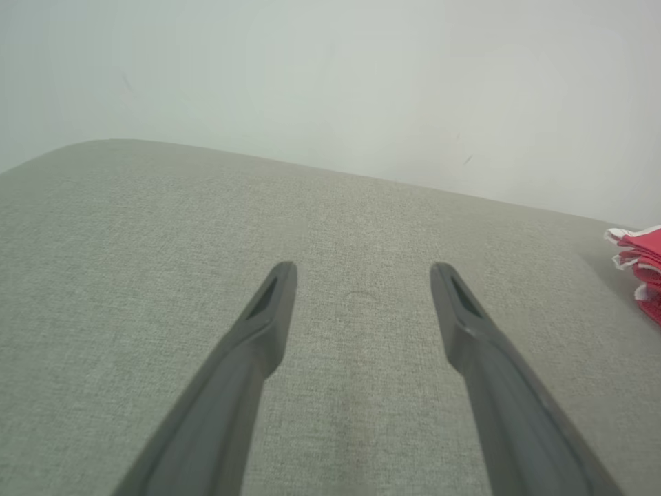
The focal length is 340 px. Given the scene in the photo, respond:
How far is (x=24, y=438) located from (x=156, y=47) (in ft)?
1.870

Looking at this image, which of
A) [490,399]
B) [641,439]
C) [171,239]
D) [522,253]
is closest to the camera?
[490,399]

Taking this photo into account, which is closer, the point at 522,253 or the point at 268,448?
the point at 268,448

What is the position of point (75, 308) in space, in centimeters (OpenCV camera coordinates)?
(-15.3, 3.6, 20.0)

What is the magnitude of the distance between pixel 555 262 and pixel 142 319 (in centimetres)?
35.2

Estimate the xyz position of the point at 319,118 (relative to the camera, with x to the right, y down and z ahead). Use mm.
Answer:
(-19, -221, 575)

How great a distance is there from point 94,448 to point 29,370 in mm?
60

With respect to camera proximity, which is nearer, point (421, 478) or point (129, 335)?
point (421, 478)

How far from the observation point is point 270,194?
339mm

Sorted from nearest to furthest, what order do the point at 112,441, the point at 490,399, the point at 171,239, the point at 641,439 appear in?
1. the point at 490,399
2. the point at 112,441
3. the point at 641,439
4. the point at 171,239

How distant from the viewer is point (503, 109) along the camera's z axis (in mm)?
549

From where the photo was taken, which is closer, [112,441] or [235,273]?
[112,441]

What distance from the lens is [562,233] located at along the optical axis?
0.373 metres

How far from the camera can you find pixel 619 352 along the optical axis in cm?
22.0

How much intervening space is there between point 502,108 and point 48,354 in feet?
2.139

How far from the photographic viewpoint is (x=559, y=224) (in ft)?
1.298

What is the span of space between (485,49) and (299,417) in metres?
0.585

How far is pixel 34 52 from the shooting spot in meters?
0.537

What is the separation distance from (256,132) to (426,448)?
55.9cm

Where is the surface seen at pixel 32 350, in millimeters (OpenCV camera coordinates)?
(-160, 55, 177)

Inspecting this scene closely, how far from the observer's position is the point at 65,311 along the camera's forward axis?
7.79 inches

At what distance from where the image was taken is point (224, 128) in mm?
592

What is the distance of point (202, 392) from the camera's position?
6.4cm
